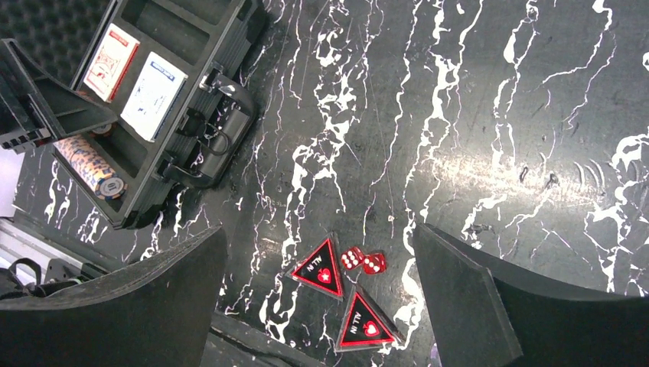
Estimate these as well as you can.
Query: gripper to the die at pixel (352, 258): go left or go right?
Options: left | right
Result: right
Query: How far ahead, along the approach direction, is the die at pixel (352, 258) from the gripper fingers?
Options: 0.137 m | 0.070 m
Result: 0.070 m
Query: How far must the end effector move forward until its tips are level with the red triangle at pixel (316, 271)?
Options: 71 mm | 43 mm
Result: 71 mm
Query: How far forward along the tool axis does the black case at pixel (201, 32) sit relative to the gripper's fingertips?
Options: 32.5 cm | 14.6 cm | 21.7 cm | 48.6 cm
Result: 32.5 cm
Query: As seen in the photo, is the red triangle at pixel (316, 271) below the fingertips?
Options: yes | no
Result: yes
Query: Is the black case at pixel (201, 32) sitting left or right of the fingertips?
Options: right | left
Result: left
